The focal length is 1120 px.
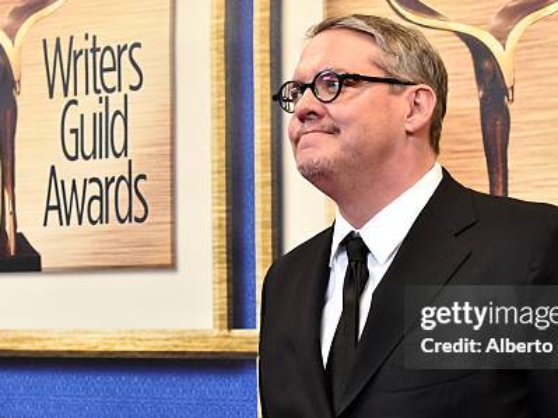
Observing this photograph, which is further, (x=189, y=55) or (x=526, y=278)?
(x=189, y=55)

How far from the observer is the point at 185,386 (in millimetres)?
2329

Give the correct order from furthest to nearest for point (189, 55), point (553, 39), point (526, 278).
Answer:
point (189, 55) > point (553, 39) > point (526, 278)

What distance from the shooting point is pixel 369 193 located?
187 centimetres

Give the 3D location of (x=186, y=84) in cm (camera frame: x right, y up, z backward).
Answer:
(-19, 26, -235)

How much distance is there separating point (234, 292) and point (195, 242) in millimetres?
138

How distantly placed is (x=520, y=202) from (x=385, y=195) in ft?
0.74

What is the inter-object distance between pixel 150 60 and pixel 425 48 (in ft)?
2.33

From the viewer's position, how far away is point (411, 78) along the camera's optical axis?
1.87 metres

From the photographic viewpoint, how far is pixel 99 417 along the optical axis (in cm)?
240

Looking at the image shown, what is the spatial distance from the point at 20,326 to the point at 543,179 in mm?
1202

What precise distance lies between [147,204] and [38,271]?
0.31 metres

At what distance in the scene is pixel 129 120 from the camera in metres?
2.39

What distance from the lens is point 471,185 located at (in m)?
2.05

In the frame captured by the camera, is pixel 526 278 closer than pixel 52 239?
Yes

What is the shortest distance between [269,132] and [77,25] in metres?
0.52

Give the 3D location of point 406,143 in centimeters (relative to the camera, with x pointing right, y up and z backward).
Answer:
(21, 11, -187)

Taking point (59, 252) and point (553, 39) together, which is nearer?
point (553, 39)

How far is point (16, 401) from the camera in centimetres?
250

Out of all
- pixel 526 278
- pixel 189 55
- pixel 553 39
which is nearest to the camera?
pixel 526 278

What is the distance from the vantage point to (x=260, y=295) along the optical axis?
2.26 m

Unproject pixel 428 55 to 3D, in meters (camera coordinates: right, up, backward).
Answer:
(0.25, 0.26, -1.90)

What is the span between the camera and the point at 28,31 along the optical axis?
2516 mm
